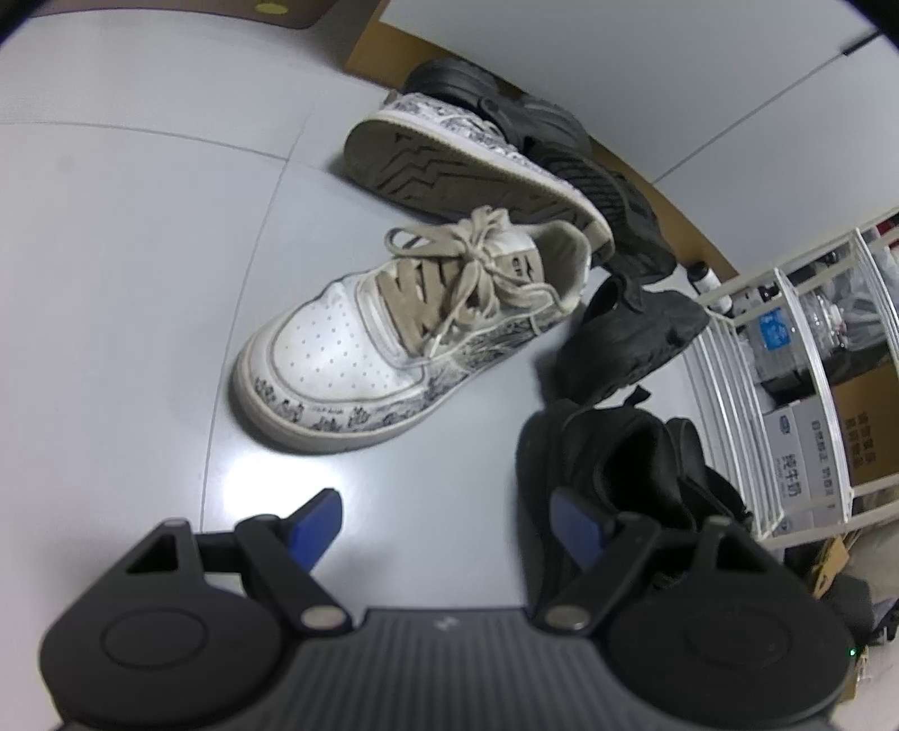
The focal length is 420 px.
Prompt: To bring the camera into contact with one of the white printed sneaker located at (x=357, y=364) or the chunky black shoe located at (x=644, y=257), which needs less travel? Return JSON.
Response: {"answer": "the white printed sneaker"}

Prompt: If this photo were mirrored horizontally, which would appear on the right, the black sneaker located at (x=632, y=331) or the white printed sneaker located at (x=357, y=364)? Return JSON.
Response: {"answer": "the white printed sneaker"}

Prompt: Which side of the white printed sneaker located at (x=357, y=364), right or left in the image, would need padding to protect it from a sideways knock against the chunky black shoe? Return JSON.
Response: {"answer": "right"}

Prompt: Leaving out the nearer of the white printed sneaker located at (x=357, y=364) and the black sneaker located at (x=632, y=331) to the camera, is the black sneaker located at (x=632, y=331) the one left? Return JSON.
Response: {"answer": "yes"}

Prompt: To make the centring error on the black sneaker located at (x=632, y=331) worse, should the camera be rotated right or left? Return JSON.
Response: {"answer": "left"}

